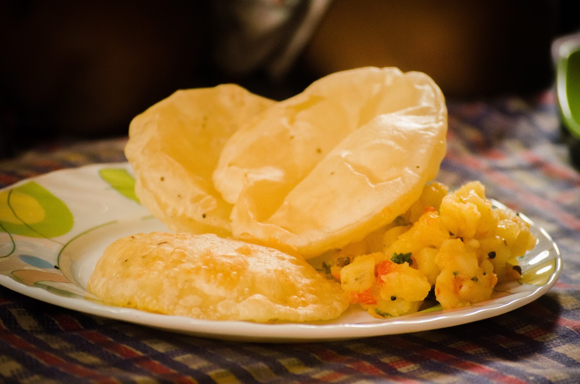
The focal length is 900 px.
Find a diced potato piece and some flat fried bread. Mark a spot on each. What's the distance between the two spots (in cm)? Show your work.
Diced potato piece: at (402, 283), depth ≈ 42.2 cm
Flat fried bread: at (213, 279), depth ≈ 40.8 cm
Gap across the image ≈ 8.8 cm
Depth gap = 42.2 - 40.8 = 1.4 cm
Straight-line distance = √(gap across the image² + depth gap²) = √(8.8² + 1.4²) = 8.9 cm
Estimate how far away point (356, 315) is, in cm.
42.8
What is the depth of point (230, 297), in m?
0.403
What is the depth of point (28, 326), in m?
0.404
